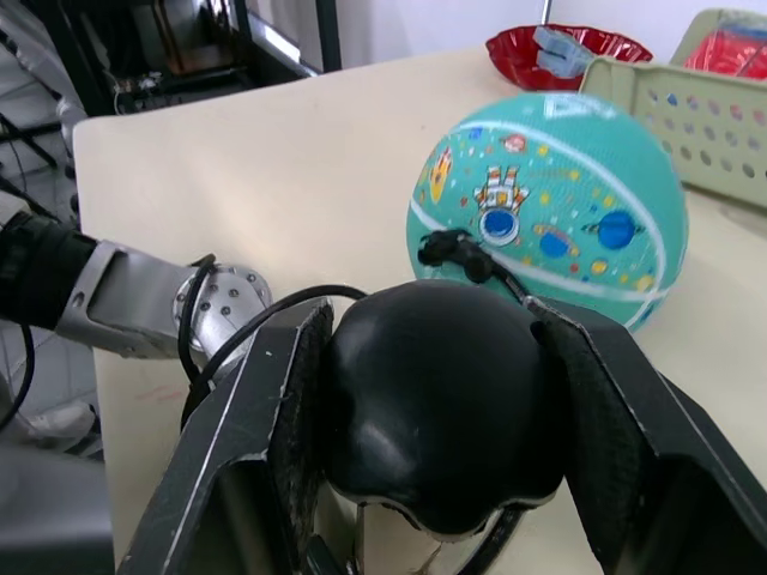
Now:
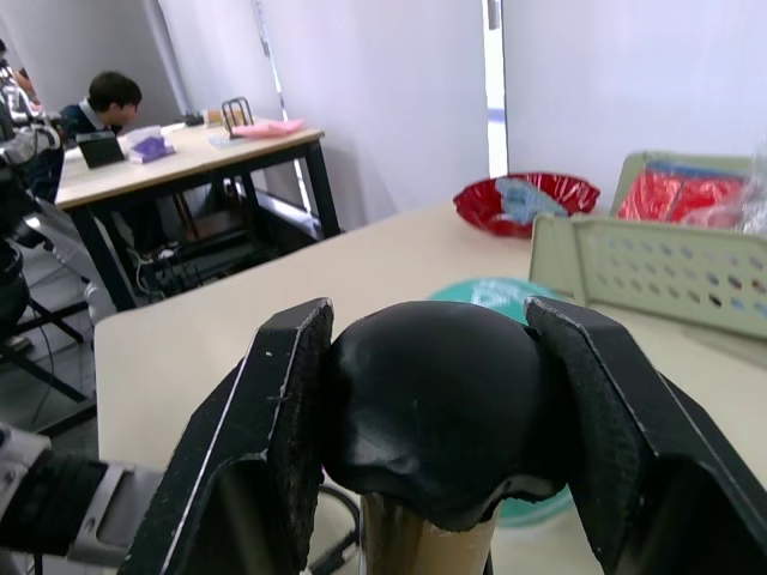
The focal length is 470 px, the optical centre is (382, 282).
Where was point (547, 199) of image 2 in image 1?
[592, 55]
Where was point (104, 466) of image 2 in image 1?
[93, 242]
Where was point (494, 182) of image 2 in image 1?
[533, 31]
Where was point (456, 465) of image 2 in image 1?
on the gripper
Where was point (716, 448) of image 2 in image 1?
on the gripper
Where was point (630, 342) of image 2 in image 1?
on the gripper
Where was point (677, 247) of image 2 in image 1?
[750, 110]
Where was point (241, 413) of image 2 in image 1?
on the gripper
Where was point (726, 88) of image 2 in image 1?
out of view
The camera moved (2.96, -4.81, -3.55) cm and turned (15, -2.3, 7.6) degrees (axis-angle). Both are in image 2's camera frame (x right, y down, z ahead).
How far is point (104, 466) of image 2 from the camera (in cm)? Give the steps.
Same point in image 1: (93, 242)
Lens distortion: small
Corrected for the turn = (93, 242) rotated by (-15, 2.3, -7.6) degrees = (118, 403)
Parallax in y = 403 − 466 = -63 px
Pixels from centre = 403 − 282 = 121 px
Depth = (focal length × move down − pixels from centre × move ahead) ÷ parallax = (470 × (-4.81) − 121 × (-3.55)) ÷ (-63) = (-2260.7 − (-429.55)) ÷ (-63) = -1831.15 ÷ (-63) = 29.1 cm
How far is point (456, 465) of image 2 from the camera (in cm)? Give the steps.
Same point in image 1: it moves with the camera, so can't triangulate
Depth by eye ≈ 6.4 cm
